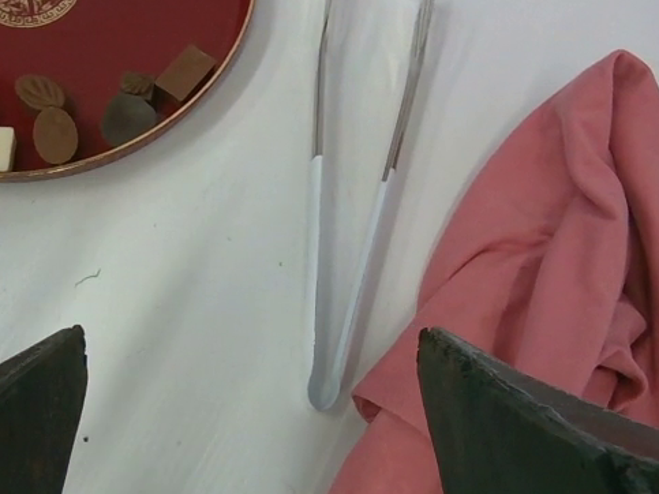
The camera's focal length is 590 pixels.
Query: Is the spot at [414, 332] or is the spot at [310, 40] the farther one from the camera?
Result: The spot at [310, 40].
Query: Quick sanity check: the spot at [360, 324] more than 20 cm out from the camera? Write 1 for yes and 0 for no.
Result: 1
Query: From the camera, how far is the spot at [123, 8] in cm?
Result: 37.7 cm.
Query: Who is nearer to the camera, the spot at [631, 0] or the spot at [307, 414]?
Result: The spot at [307, 414].
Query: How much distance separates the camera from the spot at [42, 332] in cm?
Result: 30.8 cm.
